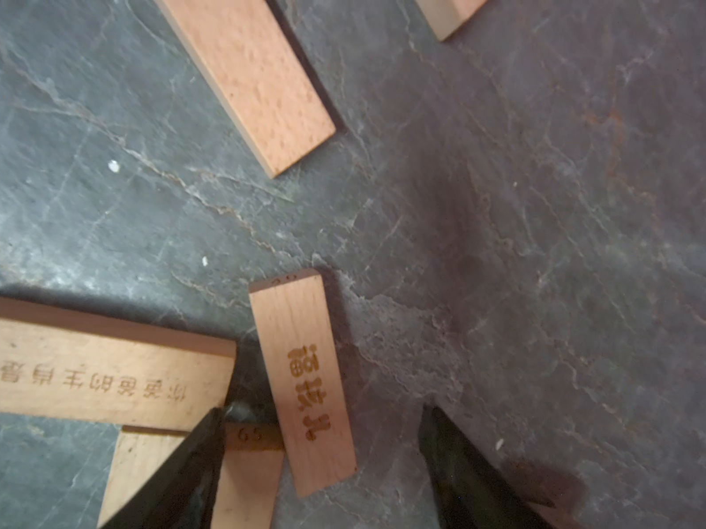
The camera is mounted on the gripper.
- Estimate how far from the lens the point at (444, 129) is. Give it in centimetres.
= 12.8
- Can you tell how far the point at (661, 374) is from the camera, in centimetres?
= 20.4
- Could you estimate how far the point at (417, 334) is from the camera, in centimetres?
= 13.7
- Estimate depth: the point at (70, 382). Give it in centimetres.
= 7.9
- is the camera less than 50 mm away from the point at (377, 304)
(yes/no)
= no
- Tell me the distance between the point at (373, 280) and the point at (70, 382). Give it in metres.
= 0.105
